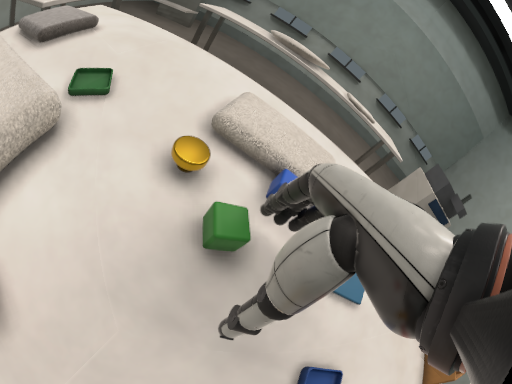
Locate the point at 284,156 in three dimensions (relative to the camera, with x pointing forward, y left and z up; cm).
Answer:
(39.3, -5.6, 6.9)

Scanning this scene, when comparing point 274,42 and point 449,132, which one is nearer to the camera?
point 274,42

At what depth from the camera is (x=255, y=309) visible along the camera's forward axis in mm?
130

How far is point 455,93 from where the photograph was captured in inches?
115.39

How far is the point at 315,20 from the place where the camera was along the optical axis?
3.258 m

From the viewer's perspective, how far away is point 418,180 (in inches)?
86.88

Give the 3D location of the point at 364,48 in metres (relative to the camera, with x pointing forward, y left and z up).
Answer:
(3.325, -2.421, 3.202)

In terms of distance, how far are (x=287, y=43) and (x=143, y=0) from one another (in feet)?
17.031

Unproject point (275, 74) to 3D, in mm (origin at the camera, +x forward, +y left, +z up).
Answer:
(3732, -402, 2422)

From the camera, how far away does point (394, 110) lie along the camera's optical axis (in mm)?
4012

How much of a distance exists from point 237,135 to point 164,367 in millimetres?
379

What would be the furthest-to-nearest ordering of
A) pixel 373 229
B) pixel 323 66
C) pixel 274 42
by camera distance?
pixel 323 66
pixel 274 42
pixel 373 229

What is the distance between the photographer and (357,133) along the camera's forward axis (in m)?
4.753

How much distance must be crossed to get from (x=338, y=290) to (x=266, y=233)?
6.97 inches

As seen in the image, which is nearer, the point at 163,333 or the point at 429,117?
the point at 163,333

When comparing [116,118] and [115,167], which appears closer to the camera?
[115,167]

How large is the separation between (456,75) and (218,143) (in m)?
6.193

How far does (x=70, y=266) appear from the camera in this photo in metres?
0.151

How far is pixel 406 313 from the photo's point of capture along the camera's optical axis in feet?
0.177

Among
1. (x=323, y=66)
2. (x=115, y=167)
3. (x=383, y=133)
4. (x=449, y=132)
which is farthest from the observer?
(x=449, y=132)

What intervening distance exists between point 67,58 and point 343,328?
0.856 meters

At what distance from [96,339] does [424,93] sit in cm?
593.5

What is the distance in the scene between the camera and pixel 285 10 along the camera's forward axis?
329.0 centimetres
